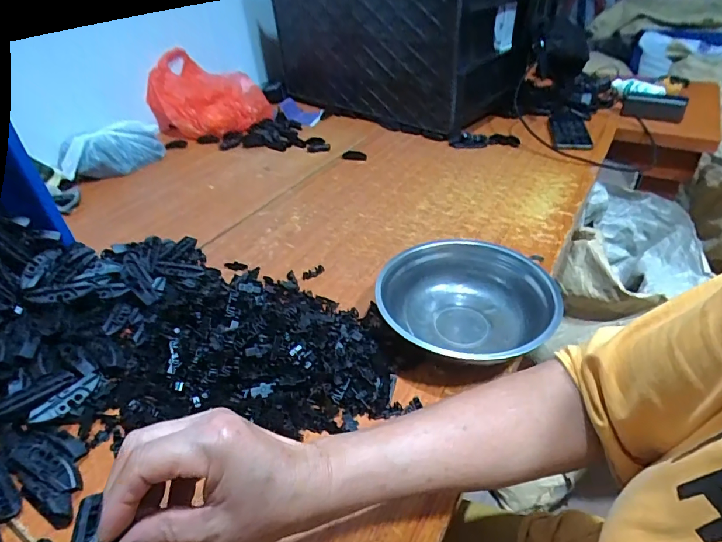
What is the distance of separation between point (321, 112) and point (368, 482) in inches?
45.90

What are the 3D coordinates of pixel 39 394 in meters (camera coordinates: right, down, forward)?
(-0.324, 0.125, 0.442)

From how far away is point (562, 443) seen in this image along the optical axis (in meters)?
0.30

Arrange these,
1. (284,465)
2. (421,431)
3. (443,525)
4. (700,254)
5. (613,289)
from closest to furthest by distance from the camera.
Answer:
(284,465) < (421,431) < (443,525) < (613,289) < (700,254)

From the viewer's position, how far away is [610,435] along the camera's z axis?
0.955 feet

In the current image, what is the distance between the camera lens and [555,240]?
0.69 m

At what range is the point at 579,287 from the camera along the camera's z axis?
2.542 feet

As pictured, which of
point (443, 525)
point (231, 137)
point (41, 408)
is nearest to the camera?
point (443, 525)

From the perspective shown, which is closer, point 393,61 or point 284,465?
point 284,465

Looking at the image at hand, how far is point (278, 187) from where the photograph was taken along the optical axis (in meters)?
0.90

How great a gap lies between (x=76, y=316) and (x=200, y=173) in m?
0.48

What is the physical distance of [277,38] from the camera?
1299 mm

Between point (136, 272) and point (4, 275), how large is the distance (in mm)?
139

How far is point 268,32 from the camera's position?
1.31 metres

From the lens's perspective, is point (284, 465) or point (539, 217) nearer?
point (284, 465)

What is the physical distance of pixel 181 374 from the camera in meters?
0.47

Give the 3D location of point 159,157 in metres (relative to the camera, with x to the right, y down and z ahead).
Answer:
(-0.473, -0.267, 1.028)

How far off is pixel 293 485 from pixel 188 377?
9.71 inches

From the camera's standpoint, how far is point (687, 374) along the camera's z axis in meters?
0.25

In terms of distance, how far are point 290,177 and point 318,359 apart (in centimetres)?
55.6

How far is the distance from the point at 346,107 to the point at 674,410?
1.15 metres

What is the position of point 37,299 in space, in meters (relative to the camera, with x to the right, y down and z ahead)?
(-0.380, 0.033, 0.515)
